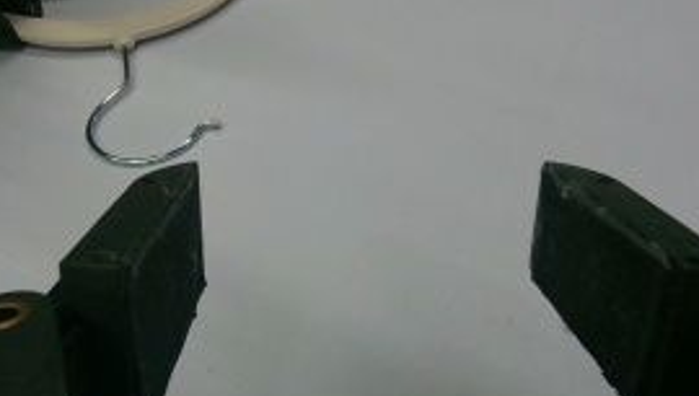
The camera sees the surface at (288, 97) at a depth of 23.4 centimetres.
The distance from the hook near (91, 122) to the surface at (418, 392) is 16.1 centimetres.
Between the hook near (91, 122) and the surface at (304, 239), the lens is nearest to the surface at (304, 239).
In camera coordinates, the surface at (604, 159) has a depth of 21.3 centimetres.
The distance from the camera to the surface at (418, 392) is 15.5 centimetres.
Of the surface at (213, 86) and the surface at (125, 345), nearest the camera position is the surface at (125, 345).
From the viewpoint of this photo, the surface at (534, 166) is 21.0 centimetres away.
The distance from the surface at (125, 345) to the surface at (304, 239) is 11.7 centimetres.
